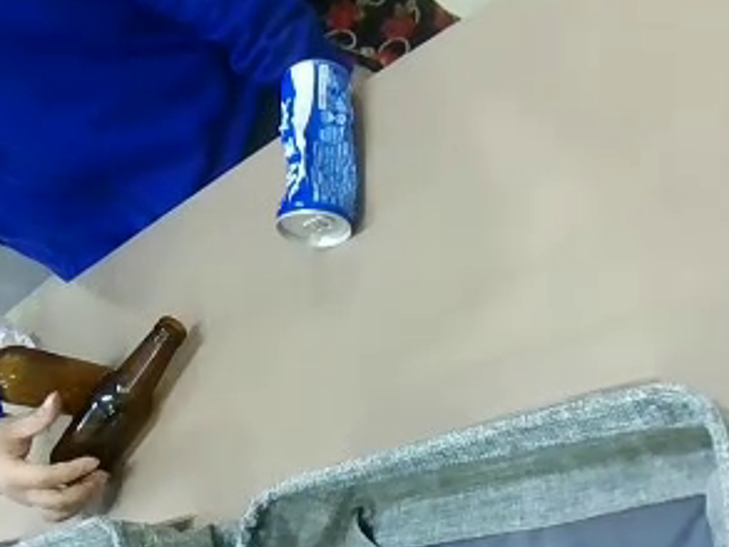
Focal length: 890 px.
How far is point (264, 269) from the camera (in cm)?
67.9
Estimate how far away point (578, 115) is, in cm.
46.7
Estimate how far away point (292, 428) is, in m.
0.617
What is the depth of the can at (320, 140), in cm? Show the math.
Real size ≈ 13.3 cm
Edge pixels: (317, 247), (324, 61)
Size in pixels = √((324 - 317)² + (247 - 61)²) = 186 px
Distance from the camera = focal length · real size / size in pixels = 890 · 13.3 / 186 = 63.6 cm
